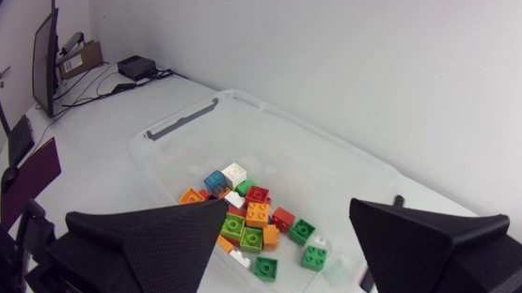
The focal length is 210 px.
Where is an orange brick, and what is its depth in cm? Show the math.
Pixel: (258, 209)
Edges: (256, 226), (257, 202)
Span in pixels = sqrt((257 - 256)^2 + (226 - 202)^2) = 24 px
Physical span ≈ 3.5 cm
Distance from the camera = focal length * physical span / span in pixels = 210 * 3.5 / 24 = 30.6 cm
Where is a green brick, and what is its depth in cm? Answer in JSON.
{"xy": [264, 269], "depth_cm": 26.4}
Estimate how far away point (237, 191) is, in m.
0.353
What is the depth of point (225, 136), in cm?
33.9
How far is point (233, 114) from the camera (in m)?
0.326
